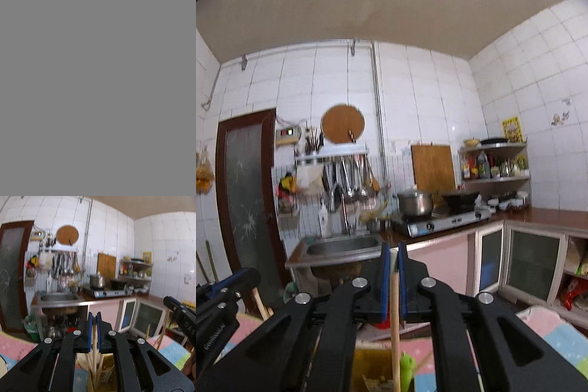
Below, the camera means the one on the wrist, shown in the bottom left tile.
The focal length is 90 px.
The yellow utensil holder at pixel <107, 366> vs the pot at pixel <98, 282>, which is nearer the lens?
The yellow utensil holder
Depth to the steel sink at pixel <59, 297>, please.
3.4 ft
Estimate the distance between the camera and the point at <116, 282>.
4.7 ft
